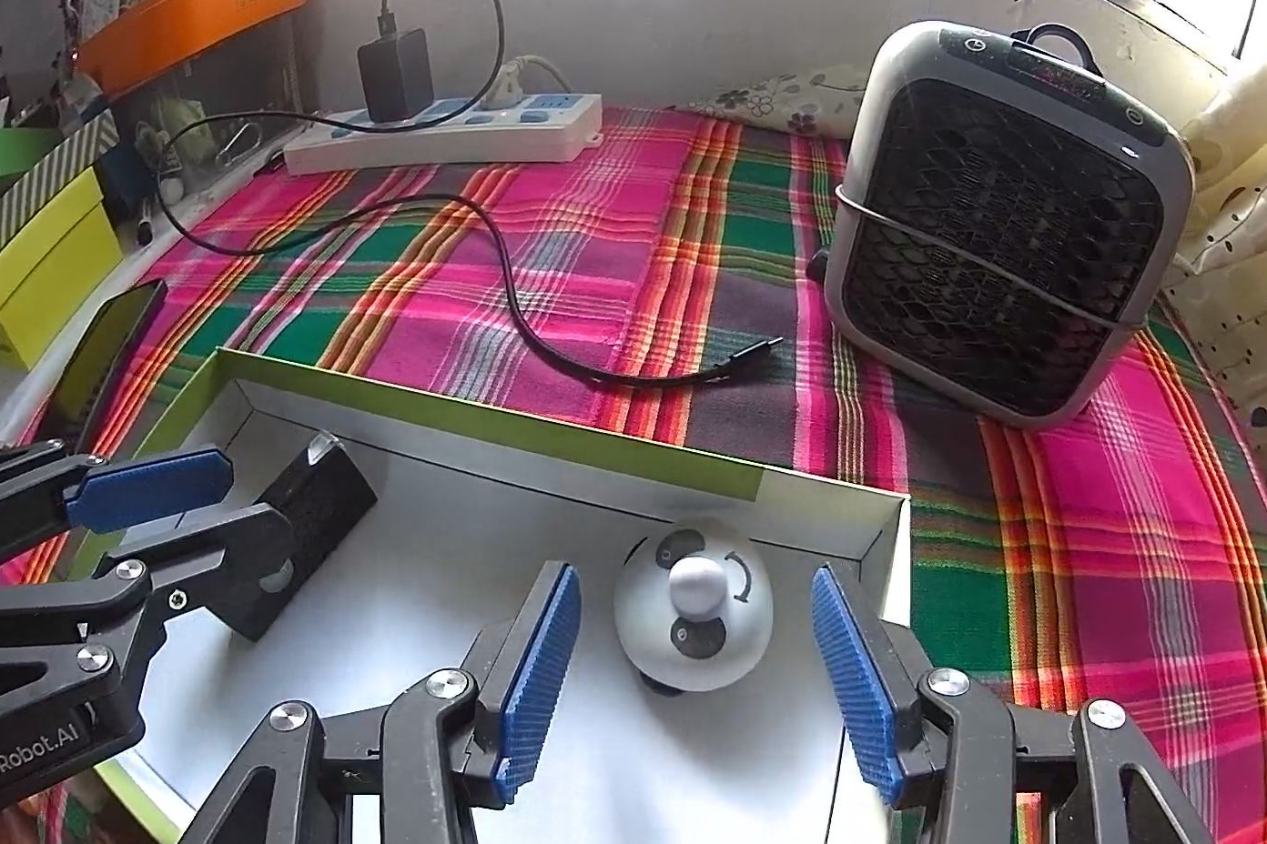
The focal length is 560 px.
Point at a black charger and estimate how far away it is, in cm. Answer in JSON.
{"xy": [394, 64], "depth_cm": 28.2}
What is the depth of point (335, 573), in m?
0.141
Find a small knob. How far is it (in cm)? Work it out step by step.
Position in the image: (697, 580)
Edges: (670, 588), (727, 588)
Apparent span = 727 - 670 = 57 px
Physical span ~ 1.3 cm
Depth = focal length * physical span / apparent span = 560 * 1.3 / 57 = 12.8 cm
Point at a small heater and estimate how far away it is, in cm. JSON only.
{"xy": [1011, 199], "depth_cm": 13.9}
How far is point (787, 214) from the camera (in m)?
0.289
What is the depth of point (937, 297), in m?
0.173
